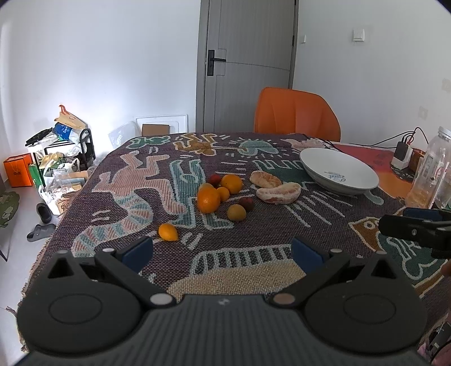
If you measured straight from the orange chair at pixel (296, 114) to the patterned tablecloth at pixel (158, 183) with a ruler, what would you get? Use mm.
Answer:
824
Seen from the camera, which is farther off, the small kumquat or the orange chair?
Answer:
orange chair
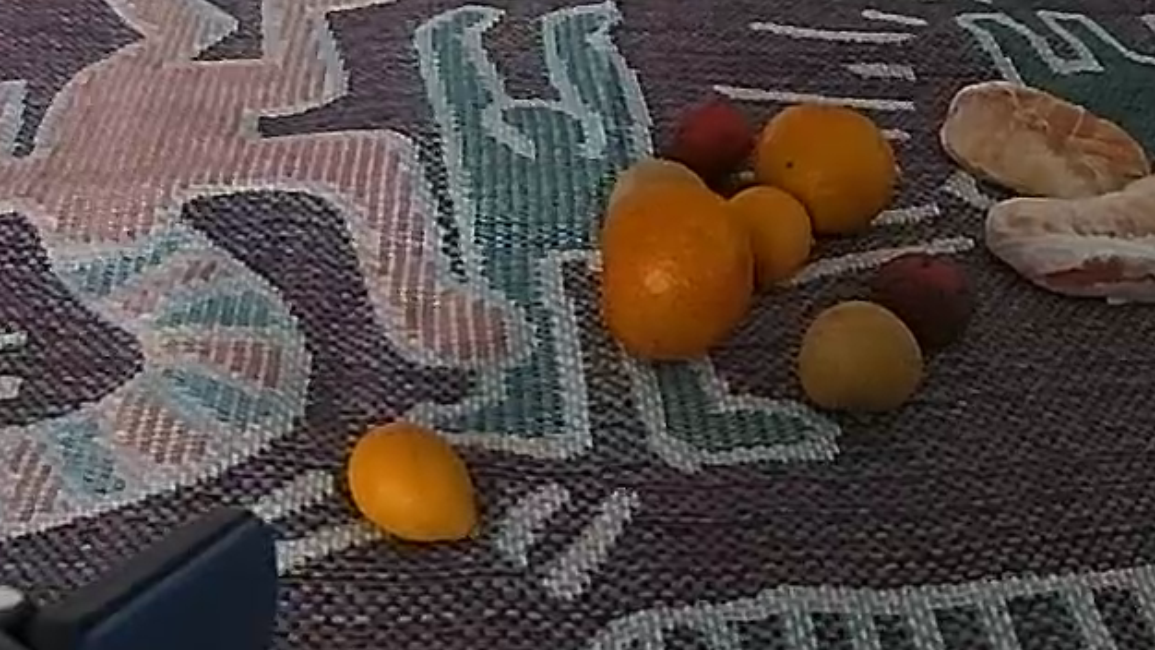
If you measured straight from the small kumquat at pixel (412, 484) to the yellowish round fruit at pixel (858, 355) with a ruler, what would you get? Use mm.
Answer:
102
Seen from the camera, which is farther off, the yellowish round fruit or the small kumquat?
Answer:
yellowish round fruit
